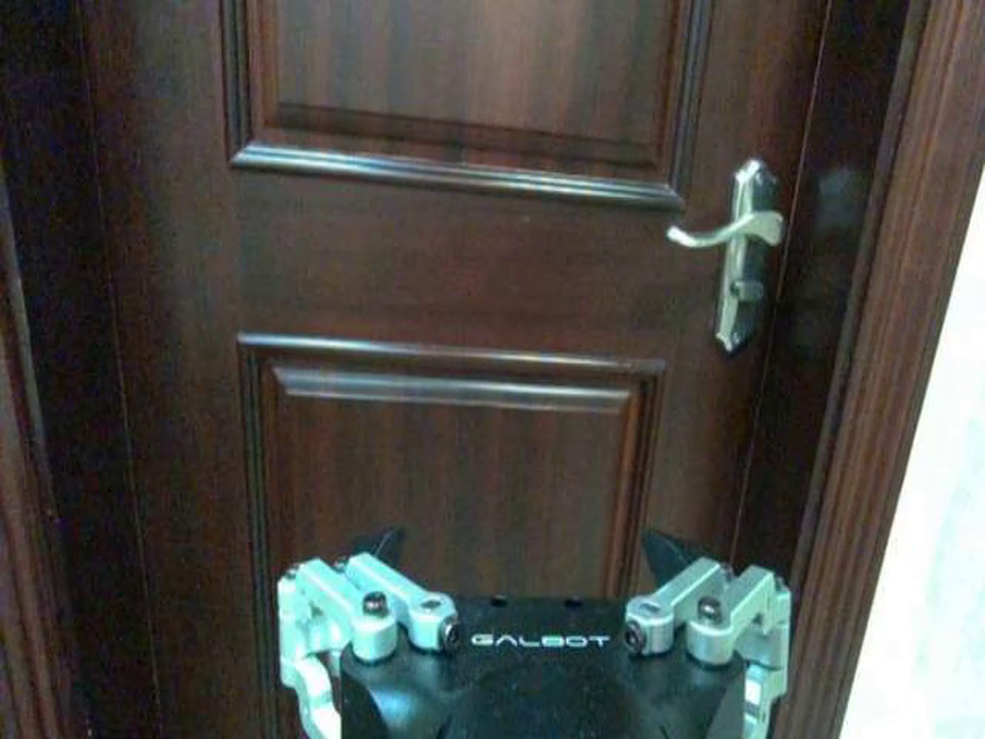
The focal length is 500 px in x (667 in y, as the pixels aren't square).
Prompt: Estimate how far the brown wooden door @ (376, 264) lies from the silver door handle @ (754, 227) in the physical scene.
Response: 14.5 in

